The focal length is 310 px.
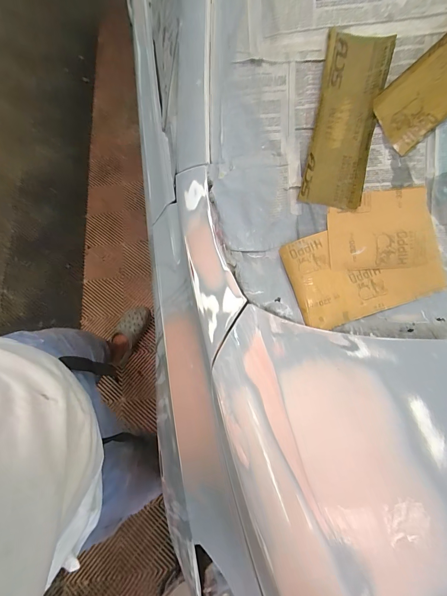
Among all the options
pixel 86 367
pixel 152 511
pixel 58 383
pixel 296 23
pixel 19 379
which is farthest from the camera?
pixel 152 511

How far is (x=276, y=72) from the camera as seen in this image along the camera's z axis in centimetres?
43.7

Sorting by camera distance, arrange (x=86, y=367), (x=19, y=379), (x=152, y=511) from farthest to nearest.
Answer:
1. (x=152, y=511)
2. (x=86, y=367)
3. (x=19, y=379)

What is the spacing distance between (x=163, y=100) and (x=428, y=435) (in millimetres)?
725

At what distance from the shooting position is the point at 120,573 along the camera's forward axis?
3.660 ft

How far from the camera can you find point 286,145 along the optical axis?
0.454 metres

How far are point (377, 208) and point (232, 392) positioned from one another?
341 millimetres

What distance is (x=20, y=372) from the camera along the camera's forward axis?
0.338 meters

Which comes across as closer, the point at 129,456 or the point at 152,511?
the point at 129,456

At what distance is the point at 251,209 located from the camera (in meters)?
0.476

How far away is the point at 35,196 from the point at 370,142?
1.912 meters

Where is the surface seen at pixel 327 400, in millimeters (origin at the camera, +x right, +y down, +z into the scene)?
(143, 141, 420)

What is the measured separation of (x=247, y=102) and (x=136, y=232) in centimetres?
129.5

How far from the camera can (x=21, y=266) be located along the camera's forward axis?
1607 mm

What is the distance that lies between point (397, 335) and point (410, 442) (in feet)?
0.456

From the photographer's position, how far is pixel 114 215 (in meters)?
1.702

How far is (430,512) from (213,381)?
1.030 feet

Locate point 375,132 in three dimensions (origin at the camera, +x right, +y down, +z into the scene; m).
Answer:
(0.215, -0.232, 0.431)

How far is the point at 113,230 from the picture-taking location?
1671 millimetres

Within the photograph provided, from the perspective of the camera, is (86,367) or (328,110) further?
(86,367)

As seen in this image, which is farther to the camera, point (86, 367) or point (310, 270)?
point (86, 367)

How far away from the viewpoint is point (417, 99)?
42.0 cm

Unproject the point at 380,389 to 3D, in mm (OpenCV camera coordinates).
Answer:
(212, 123, 413)
